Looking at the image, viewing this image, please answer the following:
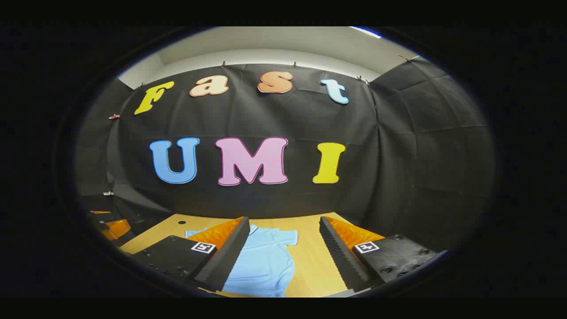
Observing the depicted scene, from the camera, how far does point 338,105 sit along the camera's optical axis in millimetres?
678

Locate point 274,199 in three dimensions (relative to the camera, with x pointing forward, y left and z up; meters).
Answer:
(0.757, 0.054, -0.188)

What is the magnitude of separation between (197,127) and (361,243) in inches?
30.67

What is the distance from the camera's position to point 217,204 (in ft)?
2.283

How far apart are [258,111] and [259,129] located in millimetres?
106

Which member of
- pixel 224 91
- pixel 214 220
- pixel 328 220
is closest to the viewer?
pixel 328 220

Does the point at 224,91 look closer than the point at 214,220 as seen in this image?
Yes

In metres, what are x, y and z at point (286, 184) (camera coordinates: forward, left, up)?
(0.746, -0.014, -0.093)

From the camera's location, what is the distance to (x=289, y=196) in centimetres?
77.3

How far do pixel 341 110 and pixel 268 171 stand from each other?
606mm

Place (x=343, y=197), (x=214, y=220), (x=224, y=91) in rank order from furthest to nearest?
(x=343, y=197) → (x=214, y=220) → (x=224, y=91)

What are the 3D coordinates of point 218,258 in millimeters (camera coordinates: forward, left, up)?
(58, 42, -65)

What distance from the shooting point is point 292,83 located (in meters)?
0.595

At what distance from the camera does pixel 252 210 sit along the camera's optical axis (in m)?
0.752

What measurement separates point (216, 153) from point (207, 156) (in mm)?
58

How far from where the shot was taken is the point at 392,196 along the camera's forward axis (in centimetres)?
62.7

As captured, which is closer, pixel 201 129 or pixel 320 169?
pixel 201 129

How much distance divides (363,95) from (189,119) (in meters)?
1.164

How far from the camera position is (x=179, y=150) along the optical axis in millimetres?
560

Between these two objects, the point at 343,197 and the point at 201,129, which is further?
the point at 343,197

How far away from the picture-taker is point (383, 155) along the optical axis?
2.337ft

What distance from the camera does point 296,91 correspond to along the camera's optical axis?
612 millimetres

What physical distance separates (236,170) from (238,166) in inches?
1.23
